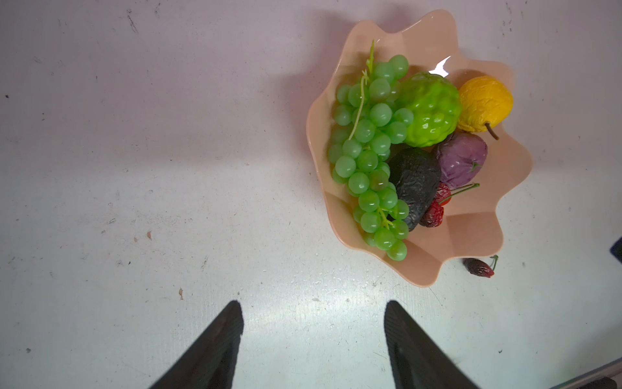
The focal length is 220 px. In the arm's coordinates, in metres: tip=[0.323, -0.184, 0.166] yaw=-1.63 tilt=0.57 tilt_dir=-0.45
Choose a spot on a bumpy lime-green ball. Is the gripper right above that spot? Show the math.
Bumpy lime-green ball: pixel (431, 98)
Where the gripper would land: (277, 248)
Error right in the image ≈ 0.134 m
Error up in the image ≈ 0.137 m
Image right, in the arm's axes = (cos(yaw), sin(yaw)) = (cos(-1.63), sin(-1.63)) = (-0.059, -0.998)
Image up, in the arm's axes = (-sin(yaw), cos(yaw)) = (0.998, -0.059)
Move = error right * image right + error up * image up = 0.134 * (-0.059, -0.998) + 0.137 * (0.998, -0.059) = (0.129, -0.142) m
Goal = tip + move = (0.323, -0.184) + (0.129, -0.142) = (0.452, -0.326) m
Length of the move = sqrt(0.129^2 + (-0.142)^2) = 0.192 m
Lined up (within 0.02 m)? 0.192 >= 0.02, so no
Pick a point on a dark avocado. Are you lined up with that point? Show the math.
Dark avocado: pixel (415, 169)
Where the gripper would land: (277, 248)
Error right in the image ≈ 0.134 m
Error up in the image ≈ 0.078 m
Image right, in the arm's axes = (cos(yaw), sin(yaw)) = (cos(-1.63), sin(-1.63)) = (-0.059, -0.998)
Image up, in the arm's axes = (-sin(yaw), cos(yaw)) = (0.998, -0.059)
Move = error right * image right + error up * image up = 0.134 * (-0.059, -0.998) + 0.078 * (0.998, -0.059) = (0.070, -0.138) m
Goal = tip + move = (0.323, -0.184) + (0.070, -0.138) = (0.393, -0.322) m
Length of the move = sqrt(0.070^2 + (-0.138)^2) = 0.155 m
Lined up (within 0.02 m)? 0.155 >= 0.02, so no
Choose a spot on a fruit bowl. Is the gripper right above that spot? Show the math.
Fruit bowl: pixel (469, 235)
Where the gripper would land: (277, 248)
Error right in the image ≈ 0.208 m
Error up in the image ≈ 0.011 m
Image right, in the arm's axes = (cos(yaw), sin(yaw)) = (cos(-1.63), sin(-1.63)) = (-0.059, -0.998)
Image up, in the arm's axes = (-sin(yaw), cos(yaw)) = (0.998, -0.059)
Move = error right * image right + error up * image up = 0.208 * (-0.059, -0.998) + 0.011 * (0.998, -0.059) = (-0.001, -0.208) m
Goal = tip + move = (0.323, -0.184) + (-0.001, -0.208) = (0.322, -0.392) m
Length of the move = sqrt((-0.001)^2 + (-0.208)^2) = 0.208 m
Lined up (within 0.02 m)? 0.208 >= 0.02, so no
